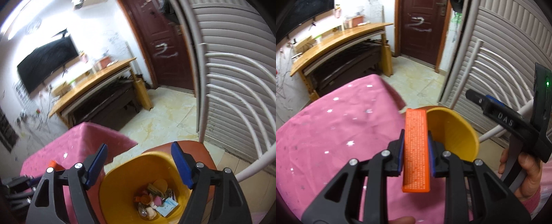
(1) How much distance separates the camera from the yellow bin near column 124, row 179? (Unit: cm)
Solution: approximately 28.8 cm
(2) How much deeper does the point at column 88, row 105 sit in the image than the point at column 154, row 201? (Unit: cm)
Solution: approximately 87.8 cm
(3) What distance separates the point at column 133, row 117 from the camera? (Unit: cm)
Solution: approximately 148.7 cm
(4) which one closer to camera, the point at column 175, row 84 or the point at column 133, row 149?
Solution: the point at column 133, row 149
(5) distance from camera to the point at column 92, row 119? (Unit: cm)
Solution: approximately 105.6 cm
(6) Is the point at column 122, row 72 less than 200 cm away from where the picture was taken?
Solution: yes
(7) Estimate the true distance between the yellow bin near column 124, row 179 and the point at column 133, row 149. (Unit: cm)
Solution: approximately 80.1 cm
